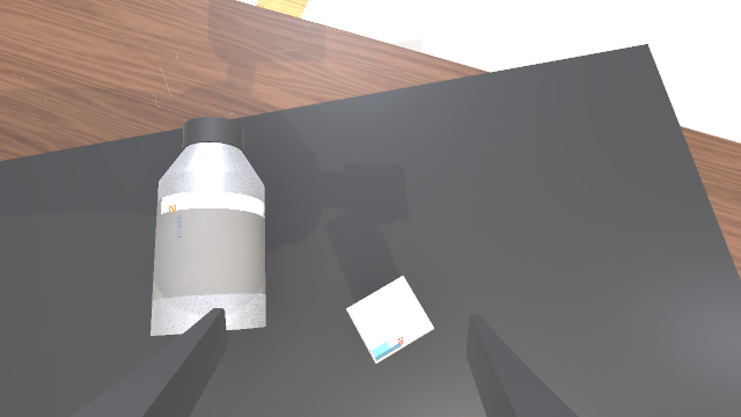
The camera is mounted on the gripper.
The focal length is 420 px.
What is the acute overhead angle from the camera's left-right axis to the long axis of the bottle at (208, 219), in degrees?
86
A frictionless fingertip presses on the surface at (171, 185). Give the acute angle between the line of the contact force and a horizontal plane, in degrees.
66
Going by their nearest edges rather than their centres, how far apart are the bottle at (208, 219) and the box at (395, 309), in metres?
0.043
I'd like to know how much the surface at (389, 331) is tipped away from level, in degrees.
0
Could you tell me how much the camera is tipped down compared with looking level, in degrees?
76
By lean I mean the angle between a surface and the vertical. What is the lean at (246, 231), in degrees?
32
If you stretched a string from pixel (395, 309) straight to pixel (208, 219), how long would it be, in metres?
0.091
